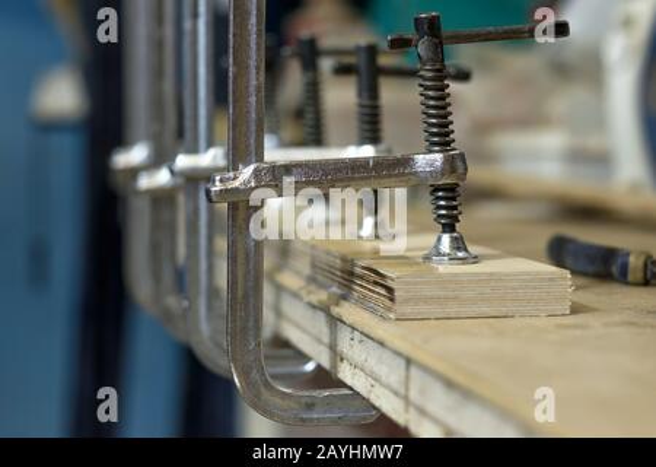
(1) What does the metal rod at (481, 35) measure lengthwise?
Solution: Approximately 10.3cm.
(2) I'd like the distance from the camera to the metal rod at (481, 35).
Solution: 108.7cm or so.
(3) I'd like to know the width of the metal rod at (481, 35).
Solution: Looks like 0.7cm.
